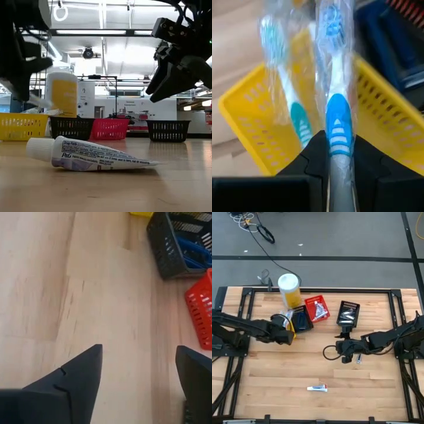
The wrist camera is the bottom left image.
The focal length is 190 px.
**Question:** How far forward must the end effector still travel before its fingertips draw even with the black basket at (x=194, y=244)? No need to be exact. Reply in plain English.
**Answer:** For the fingertips to be even with the black basket at (x=194, y=244), the arm must advance 23 cm.

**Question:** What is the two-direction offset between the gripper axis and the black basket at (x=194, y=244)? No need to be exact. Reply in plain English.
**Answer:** For the TCP to aim directly at the black basket at (x=194, y=244), the required in-plane correction is 10 cm right and 6 cm up.

